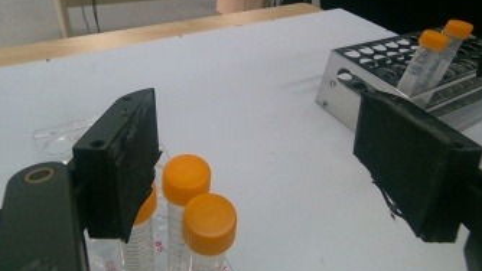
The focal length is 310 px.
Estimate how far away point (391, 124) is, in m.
0.09
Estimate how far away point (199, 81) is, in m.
0.41
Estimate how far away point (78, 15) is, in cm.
155.7
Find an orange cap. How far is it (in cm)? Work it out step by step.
Location: (208, 214)
Edge pixels: (209, 193), (209, 254)
Apparent size = 254 - 193 = 61 px
True size ≈ 2.2 cm
Distance = focal length × true size / apparent size = 310 × 2.2 / 61 = 11.2 cm
